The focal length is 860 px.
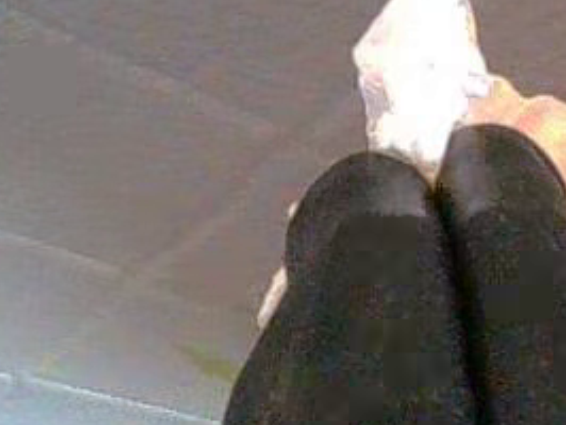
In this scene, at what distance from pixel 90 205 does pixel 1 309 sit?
0.324ft

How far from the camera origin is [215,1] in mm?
216

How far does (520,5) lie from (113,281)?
20.4 centimetres

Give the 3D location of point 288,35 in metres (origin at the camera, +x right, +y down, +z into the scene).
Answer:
(0.001, -0.046, 0.224)

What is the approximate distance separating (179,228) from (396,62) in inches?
8.58

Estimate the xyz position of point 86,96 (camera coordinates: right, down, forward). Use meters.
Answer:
(-0.055, -0.033, 0.252)

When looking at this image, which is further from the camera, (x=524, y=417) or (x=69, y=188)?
(x=69, y=188)

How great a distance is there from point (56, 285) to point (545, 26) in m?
0.22

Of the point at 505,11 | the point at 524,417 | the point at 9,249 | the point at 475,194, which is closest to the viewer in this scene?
the point at 524,417

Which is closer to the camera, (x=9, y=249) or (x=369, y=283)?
(x=369, y=283)

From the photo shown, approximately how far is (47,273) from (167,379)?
11.2 centimetres

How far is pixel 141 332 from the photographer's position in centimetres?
39.2

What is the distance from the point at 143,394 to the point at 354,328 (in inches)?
16.09

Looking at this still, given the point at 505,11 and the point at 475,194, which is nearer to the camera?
the point at 475,194

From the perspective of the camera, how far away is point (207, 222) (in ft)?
1.01

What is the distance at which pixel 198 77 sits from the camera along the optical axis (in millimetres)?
241

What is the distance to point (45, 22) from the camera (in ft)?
0.74

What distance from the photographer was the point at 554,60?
8.93 inches

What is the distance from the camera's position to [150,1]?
0.22m

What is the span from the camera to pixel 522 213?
0.244ft

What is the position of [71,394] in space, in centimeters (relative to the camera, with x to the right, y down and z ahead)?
(-10.0, 8.7, 44.7)

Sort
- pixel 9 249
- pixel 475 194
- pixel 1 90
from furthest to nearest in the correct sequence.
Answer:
1. pixel 9 249
2. pixel 1 90
3. pixel 475 194

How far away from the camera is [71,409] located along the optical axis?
1.511 ft
